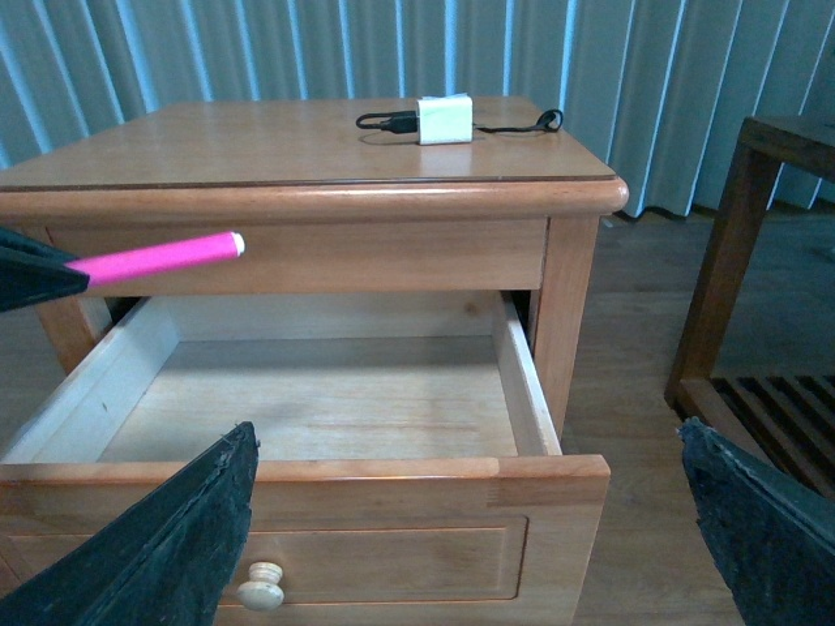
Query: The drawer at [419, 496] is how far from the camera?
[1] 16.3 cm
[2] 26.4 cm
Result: 2
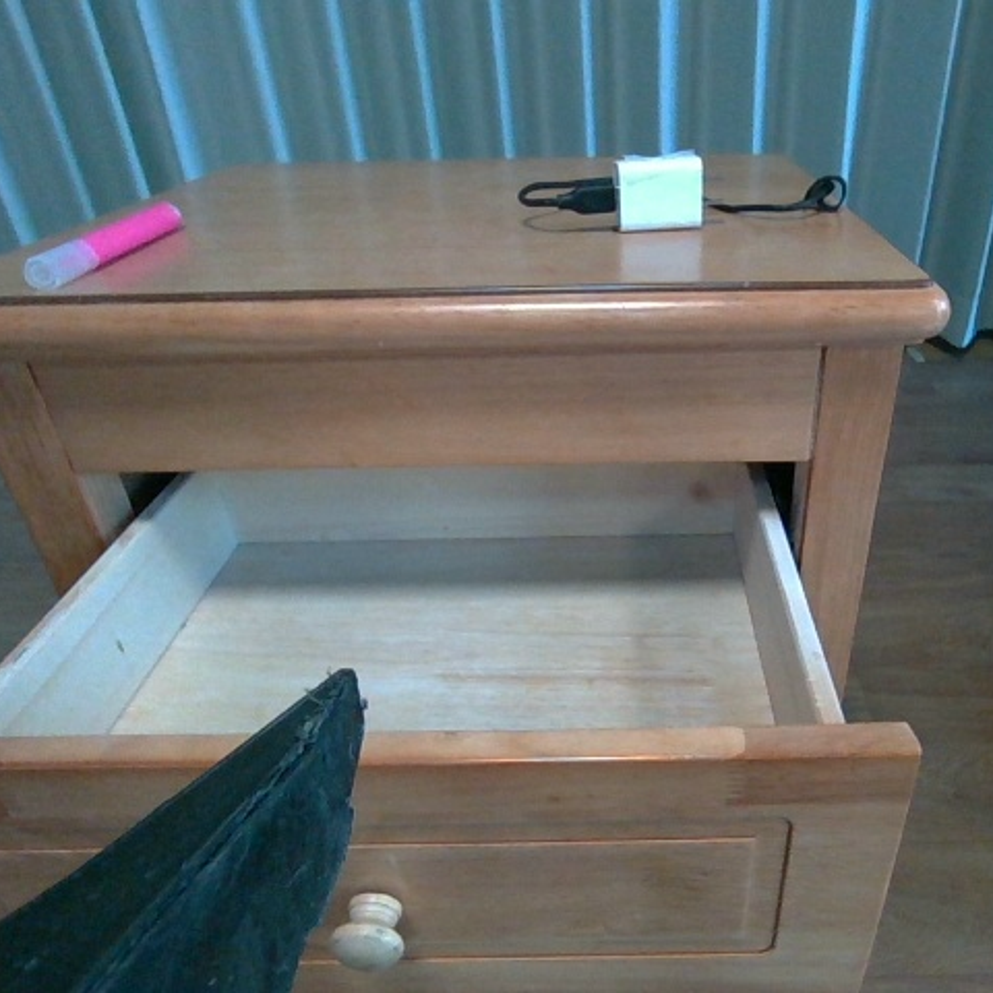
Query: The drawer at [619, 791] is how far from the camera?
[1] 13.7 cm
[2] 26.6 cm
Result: 2
